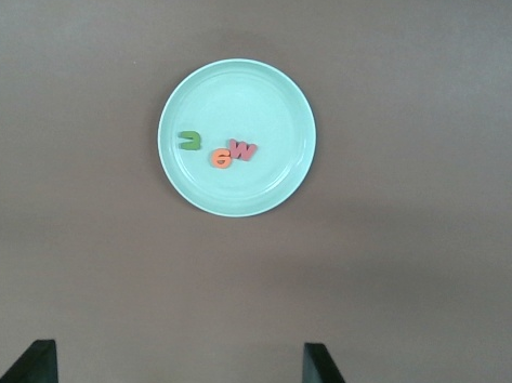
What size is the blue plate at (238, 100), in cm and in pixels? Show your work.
Actual size ≈ 19.8 cm
Edge pixels: (158, 137), (315, 137)
Apparent size = 315 − 158 = 157 px
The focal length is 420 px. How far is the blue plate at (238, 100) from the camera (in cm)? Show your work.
Distance = focal length × actual size ÷ apparent size = 420 × 19.8 ÷ 157 = 53.0 cm
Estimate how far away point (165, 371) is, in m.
0.646
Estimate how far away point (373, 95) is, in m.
0.535
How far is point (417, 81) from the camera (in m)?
0.530
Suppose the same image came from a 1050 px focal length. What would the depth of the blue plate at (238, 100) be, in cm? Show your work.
Distance = focal length × actual size ÷ apparent size = 1050 × 19.8 ÷ 157 = 132.4 cm
